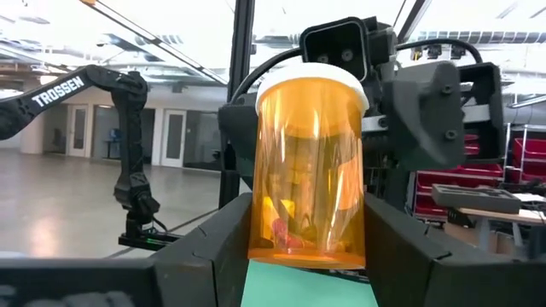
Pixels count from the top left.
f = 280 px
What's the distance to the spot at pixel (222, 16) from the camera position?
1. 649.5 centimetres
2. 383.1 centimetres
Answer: 2
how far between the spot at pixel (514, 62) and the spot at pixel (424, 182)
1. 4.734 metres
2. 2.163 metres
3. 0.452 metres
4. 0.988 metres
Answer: 2
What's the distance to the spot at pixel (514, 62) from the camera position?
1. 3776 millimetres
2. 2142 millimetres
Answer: 1
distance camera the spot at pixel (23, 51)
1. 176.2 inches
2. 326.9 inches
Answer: 1
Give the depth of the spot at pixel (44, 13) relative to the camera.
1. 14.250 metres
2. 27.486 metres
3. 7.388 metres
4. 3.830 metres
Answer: 4
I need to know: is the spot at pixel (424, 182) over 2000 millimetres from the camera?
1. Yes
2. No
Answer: 1
